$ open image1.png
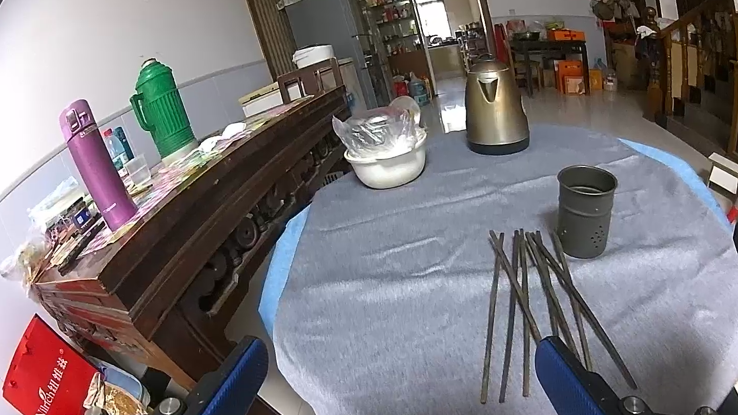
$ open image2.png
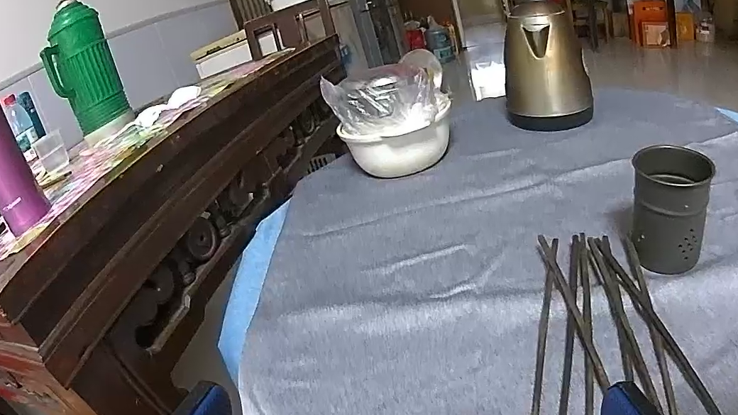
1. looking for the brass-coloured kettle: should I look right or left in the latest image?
right
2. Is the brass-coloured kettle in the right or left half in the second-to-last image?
right
